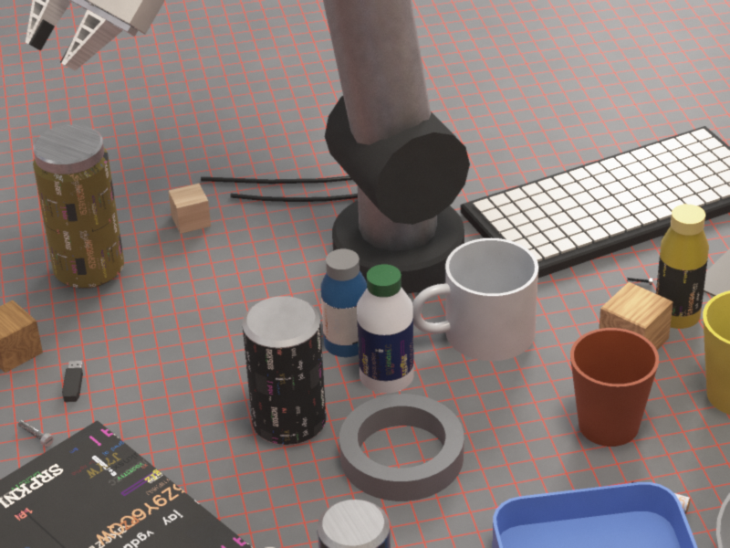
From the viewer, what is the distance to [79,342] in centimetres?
159.7

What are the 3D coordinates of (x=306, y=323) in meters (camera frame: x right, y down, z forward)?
(-0.050, 0.042, 1.419)

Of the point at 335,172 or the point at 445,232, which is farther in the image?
the point at 335,172

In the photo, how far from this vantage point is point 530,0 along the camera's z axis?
2070 millimetres

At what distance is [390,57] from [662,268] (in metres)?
0.321

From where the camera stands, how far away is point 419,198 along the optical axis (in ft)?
5.183

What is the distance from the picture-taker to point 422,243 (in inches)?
64.49

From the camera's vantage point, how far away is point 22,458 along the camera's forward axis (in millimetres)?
1478

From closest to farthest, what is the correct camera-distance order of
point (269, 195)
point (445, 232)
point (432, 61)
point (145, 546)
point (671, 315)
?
1. point (145, 546)
2. point (671, 315)
3. point (445, 232)
4. point (269, 195)
5. point (432, 61)

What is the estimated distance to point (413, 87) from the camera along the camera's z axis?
152.6cm

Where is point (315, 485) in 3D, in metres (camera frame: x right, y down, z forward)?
(-0.043, 0.181, 1.442)

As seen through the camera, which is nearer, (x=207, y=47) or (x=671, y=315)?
(x=671, y=315)

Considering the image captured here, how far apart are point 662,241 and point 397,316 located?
0.867 feet

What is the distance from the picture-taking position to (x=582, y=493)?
1.381 m

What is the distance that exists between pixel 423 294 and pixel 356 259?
2.76 inches

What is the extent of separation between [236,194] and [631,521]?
1.932 feet

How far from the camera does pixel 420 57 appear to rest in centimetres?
153.1
